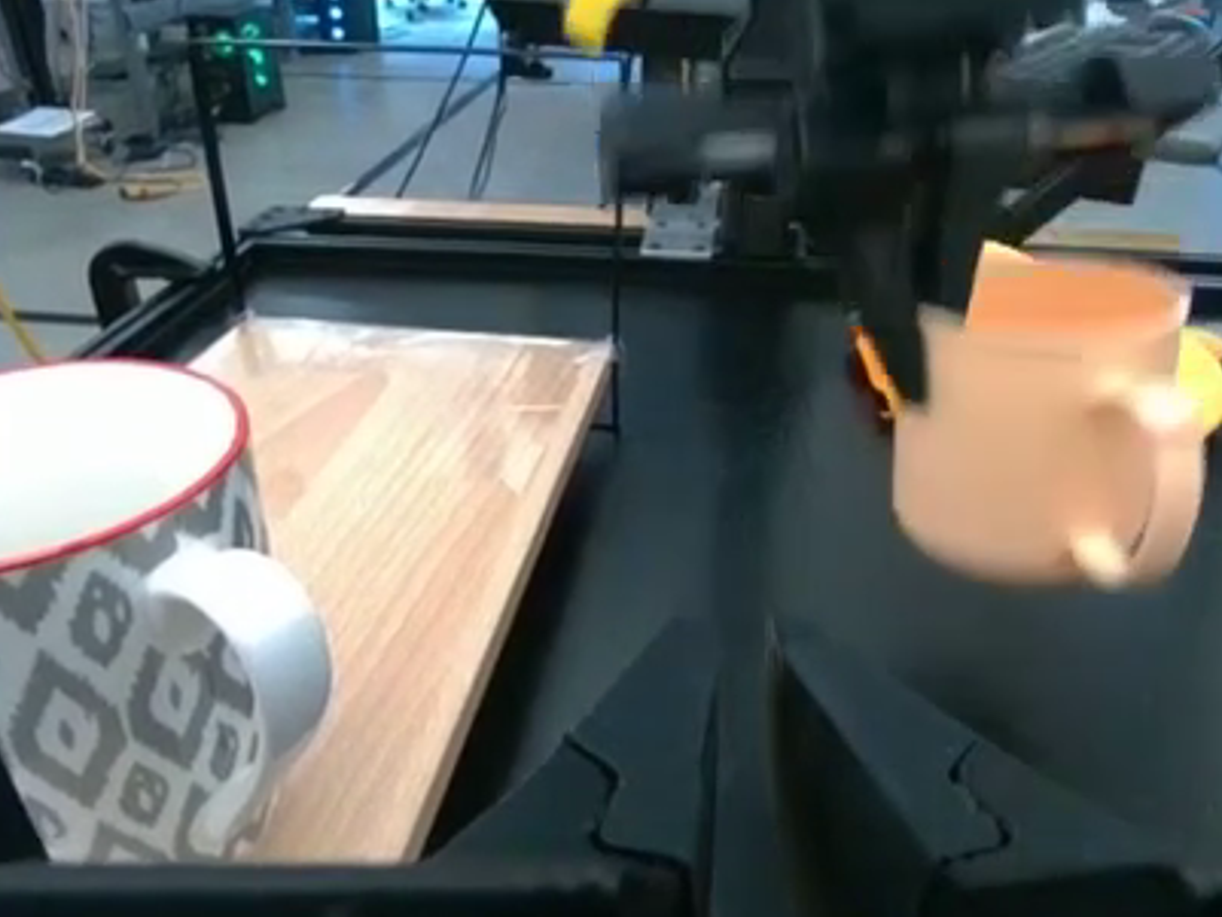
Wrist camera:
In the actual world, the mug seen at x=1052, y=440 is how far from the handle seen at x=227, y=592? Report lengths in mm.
They're about 220 mm apart.

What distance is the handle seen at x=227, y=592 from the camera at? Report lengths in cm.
It's about 17.3 cm away.

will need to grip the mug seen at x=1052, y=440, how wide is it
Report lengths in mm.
Somewhere near 83 mm.

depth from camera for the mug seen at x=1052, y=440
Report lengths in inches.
Looks like 11.1 in.

